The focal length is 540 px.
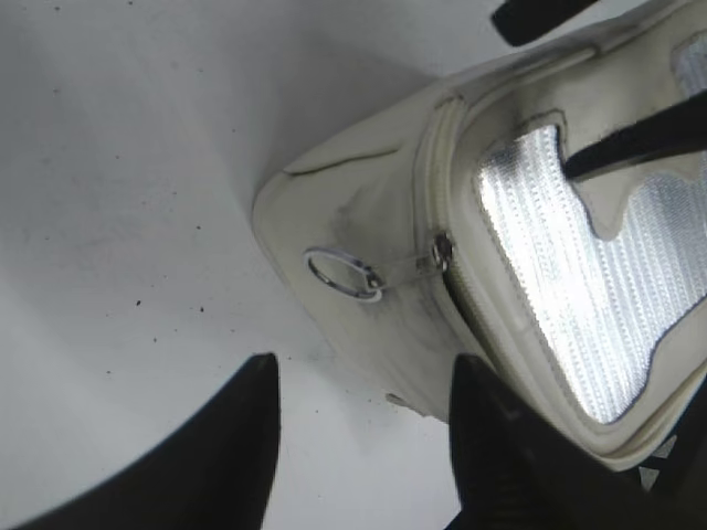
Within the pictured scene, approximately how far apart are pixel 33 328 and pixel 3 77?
4.01 inches

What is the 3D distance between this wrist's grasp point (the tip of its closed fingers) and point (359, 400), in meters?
0.187

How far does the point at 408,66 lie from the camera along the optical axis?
32.7 centimetres

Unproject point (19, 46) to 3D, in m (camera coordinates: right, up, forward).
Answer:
(-0.136, 0.082, 0.224)

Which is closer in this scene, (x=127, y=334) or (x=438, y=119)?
(x=438, y=119)

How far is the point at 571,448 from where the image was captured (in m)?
0.082

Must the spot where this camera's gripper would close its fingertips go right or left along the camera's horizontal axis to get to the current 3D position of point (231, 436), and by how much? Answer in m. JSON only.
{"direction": "left", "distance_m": 0.021}

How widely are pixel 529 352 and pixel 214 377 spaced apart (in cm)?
15.2

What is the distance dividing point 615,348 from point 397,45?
21.1 centimetres

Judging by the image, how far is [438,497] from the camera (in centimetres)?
32.5

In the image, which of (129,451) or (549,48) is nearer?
(549,48)

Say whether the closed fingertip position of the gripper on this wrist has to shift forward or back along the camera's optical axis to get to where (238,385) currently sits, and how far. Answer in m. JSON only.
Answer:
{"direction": "back", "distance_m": 0.020}

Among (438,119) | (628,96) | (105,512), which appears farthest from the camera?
(628,96)

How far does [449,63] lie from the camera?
345 mm

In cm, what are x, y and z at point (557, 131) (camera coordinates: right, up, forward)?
(6.6, 3.8, 17.8)

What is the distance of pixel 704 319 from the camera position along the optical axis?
22.3 cm

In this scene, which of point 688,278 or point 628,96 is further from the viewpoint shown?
point 688,278

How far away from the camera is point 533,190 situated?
0.582 feet

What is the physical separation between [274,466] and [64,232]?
0.539 feet

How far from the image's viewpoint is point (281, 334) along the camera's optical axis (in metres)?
0.278

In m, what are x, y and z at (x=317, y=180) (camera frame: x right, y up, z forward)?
(-0.015, 0.028, 0.226)

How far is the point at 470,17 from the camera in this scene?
0.355 meters

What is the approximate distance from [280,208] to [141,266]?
0.067 m

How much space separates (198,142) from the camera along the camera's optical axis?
0.260 meters

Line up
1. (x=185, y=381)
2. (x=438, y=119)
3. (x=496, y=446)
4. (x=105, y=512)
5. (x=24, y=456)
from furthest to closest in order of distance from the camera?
(x=185, y=381) → (x=24, y=456) → (x=438, y=119) → (x=496, y=446) → (x=105, y=512)

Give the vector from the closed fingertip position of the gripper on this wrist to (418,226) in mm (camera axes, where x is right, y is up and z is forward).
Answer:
(16, 41, 39)

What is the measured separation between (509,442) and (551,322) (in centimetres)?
10.9
